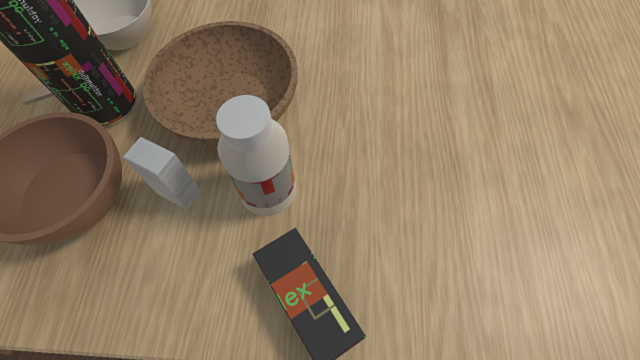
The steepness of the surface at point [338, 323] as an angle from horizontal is 0°.
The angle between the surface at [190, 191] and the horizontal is 90°.
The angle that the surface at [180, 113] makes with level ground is 39°.
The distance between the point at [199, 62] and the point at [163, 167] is 14.1 cm.
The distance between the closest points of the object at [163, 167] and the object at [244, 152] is 3.0 cm.
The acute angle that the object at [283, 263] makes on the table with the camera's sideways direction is 57°.
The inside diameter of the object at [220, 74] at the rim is 11.4 cm.
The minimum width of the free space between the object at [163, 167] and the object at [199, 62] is 2.2 cm.
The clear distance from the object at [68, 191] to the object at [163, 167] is 1.9 cm.
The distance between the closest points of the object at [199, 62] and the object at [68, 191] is 3.3 cm.
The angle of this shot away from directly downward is 27°.
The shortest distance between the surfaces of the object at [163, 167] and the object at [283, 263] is 7.1 cm.
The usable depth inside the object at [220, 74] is 3.3 cm.
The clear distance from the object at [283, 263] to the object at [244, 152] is 2.5 cm.
